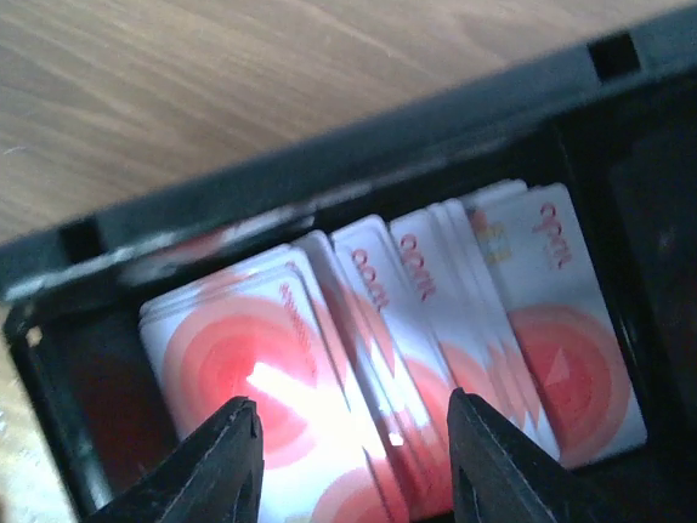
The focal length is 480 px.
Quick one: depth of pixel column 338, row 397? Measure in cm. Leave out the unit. 13.5
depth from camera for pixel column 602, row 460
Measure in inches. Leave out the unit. 5.7
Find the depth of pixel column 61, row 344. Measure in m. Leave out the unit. 0.115
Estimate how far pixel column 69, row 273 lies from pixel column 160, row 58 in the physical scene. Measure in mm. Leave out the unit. 103
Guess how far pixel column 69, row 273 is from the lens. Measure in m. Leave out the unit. 0.076
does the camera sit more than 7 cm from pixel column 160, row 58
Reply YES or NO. YES
